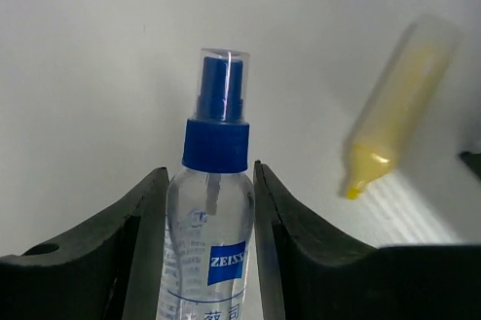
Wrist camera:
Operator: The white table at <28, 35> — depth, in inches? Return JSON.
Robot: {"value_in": 9.2}
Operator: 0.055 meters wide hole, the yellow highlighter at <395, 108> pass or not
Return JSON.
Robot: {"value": true}
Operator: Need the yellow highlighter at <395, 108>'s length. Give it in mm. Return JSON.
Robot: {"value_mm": 114}
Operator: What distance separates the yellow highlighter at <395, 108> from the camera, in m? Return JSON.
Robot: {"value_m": 0.201}
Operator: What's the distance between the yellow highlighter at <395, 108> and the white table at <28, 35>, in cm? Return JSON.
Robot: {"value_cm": 21.8}
